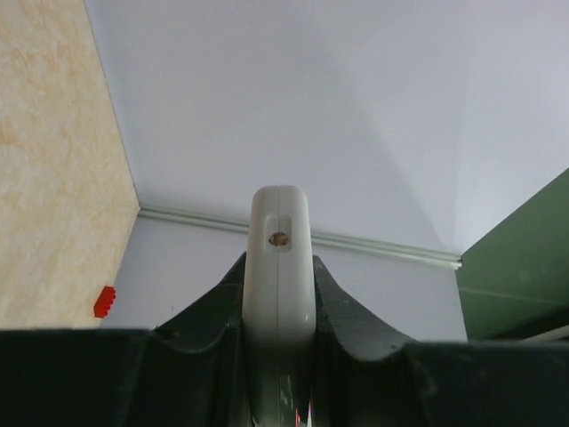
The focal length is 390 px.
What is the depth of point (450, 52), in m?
0.614
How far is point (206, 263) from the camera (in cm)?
103.3
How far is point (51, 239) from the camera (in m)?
0.573
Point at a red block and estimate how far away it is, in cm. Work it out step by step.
Position in the image: (105, 302)
Endpoints: (97, 317), (111, 286)
Size in the image = sqrt((111 - 97)^2 + (317 - 286)^2) = 34 px
True size ≈ 6.9 cm
Depth = focal length * true size / size in the image = 390 * 6.9 / 34 = 79.1 cm
